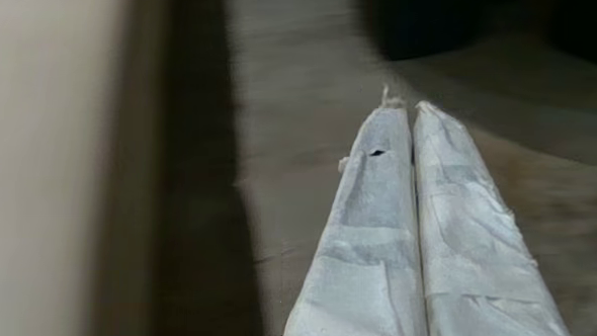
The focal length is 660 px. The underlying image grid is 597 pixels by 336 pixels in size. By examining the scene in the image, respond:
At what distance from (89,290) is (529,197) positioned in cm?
79.0

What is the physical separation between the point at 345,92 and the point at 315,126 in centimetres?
11.9

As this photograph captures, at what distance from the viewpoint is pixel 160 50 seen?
104.4cm

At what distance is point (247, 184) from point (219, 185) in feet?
0.15

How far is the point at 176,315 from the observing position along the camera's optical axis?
89.9cm

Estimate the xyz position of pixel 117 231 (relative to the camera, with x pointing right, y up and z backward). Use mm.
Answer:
(-144, -51, -538)

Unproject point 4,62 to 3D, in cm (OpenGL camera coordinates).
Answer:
(-24.9, 9.0, -57.2)

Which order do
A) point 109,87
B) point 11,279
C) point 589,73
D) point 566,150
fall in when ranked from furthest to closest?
point 589,73 → point 566,150 → point 109,87 → point 11,279

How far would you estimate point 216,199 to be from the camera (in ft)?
3.46

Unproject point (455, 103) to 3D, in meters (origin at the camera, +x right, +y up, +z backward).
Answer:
(0.299, 0.122, -1.217)

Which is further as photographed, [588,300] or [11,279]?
[588,300]

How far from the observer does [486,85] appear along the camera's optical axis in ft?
4.14

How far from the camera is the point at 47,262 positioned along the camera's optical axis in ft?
1.36

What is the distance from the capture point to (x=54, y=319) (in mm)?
390

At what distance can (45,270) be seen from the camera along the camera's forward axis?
0.41 meters

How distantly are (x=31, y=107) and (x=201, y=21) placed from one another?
97.5 centimetres

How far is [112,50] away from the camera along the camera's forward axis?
623 mm

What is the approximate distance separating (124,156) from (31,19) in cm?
15.8

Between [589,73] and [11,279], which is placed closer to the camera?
[11,279]

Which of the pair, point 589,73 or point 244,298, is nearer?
point 244,298

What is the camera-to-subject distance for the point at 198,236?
100.0 cm

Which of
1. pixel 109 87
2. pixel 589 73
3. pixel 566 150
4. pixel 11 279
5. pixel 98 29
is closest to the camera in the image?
pixel 11 279

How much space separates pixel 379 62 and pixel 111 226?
0.92 m
